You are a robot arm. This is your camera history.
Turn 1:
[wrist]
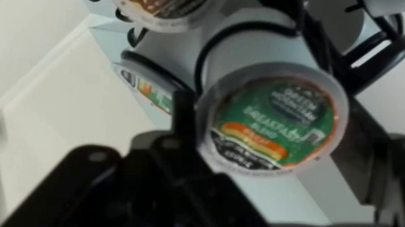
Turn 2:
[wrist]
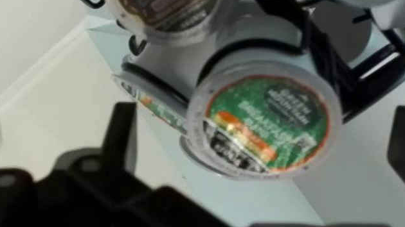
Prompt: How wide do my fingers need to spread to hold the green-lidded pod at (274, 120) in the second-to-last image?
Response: 0.044 m.

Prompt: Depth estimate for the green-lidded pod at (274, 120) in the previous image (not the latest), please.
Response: 0.143 m.

